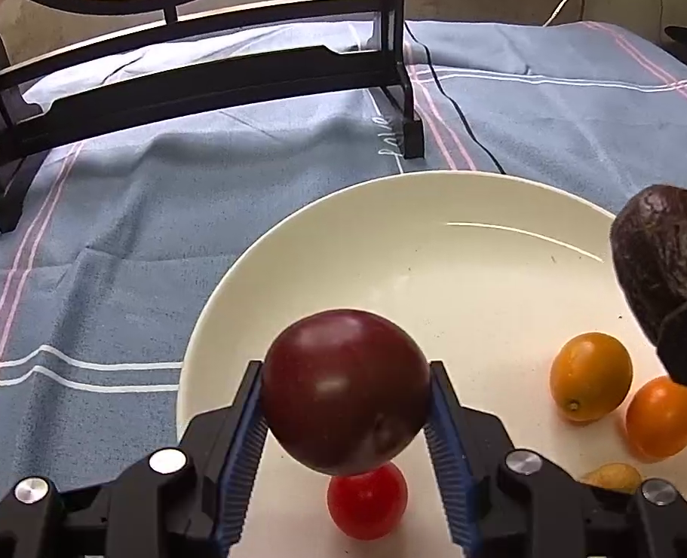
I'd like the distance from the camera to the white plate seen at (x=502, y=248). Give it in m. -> 0.253 m or so.
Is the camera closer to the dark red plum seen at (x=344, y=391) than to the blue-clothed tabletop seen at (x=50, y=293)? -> yes
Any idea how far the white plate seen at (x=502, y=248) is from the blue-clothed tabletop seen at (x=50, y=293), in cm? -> Around 27.7 cm.
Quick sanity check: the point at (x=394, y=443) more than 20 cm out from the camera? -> no
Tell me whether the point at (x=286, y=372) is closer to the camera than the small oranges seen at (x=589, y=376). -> yes
